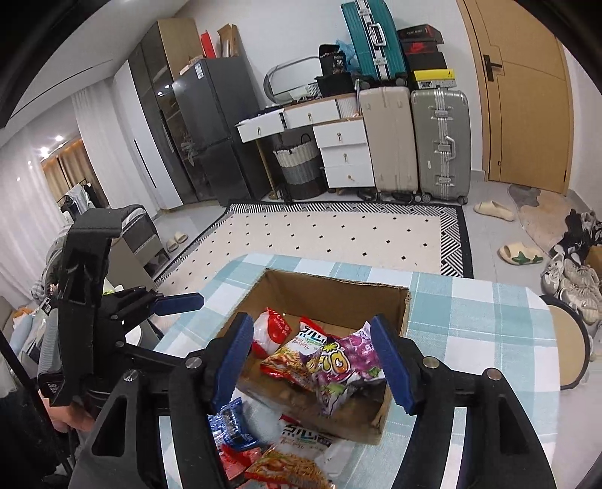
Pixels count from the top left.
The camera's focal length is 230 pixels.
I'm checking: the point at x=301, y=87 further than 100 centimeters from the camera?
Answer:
Yes
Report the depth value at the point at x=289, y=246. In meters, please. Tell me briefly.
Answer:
The depth of the point at x=289, y=246 is 1.532 meters.
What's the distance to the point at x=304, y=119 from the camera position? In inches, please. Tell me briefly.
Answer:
The estimated depth of the point at x=304, y=119 from the camera is 59.7 inches.
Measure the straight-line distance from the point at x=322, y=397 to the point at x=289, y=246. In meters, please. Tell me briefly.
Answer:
Measured point to point, the point at x=322, y=397 and the point at x=289, y=246 are 1.366 meters apart.
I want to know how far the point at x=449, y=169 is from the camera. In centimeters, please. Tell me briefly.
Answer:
The estimated depth of the point at x=449, y=169 from the camera is 127.5 centimeters.
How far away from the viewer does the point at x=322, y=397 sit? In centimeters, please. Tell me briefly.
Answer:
The point at x=322, y=397 is at a depth of 19.4 centimeters.
